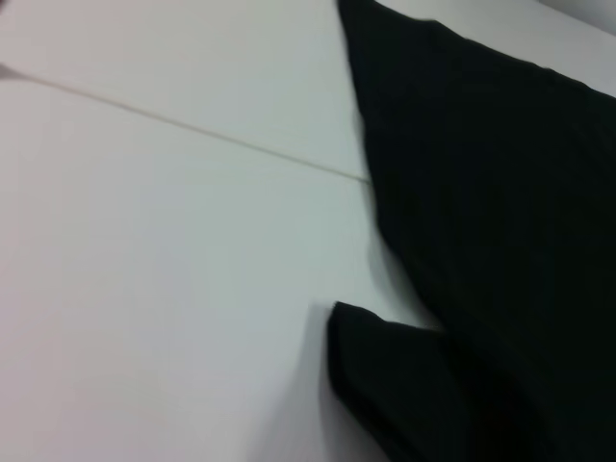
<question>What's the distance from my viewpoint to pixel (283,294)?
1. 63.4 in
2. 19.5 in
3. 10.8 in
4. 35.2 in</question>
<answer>3. 10.8 in</answer>
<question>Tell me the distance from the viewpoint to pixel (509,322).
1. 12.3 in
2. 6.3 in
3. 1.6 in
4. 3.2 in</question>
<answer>1. 12.3 in</answer>
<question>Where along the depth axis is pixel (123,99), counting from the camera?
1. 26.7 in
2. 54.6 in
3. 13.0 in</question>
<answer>3. 13.0 in</answer>
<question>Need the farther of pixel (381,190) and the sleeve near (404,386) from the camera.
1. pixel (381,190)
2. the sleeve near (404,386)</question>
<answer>1. pixel (381,190)</answer>
